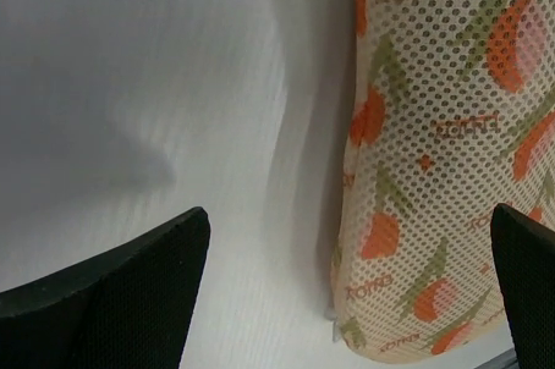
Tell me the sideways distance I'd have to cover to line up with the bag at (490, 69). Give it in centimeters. Right by 4.7 centimeters
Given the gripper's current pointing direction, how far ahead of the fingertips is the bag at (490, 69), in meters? Approximately 0.038 meters
